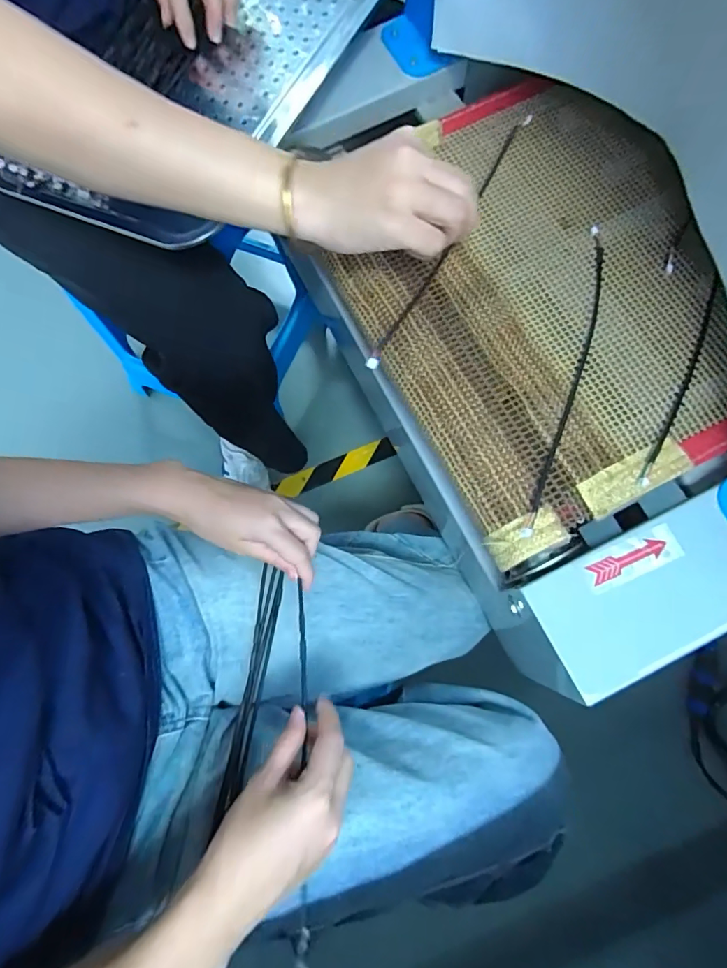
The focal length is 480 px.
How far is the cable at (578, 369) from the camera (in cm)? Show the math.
Edges: (600, 235), (532, 534)
Actual span ≈ 24.4 cm
Span in the image = sqrt((600 - 532)^2 + (534 - 235)^2) = 307 px
Depth = focal length * actual span / span in the image = 480 * 24.4 / 307 = 38.1 cm
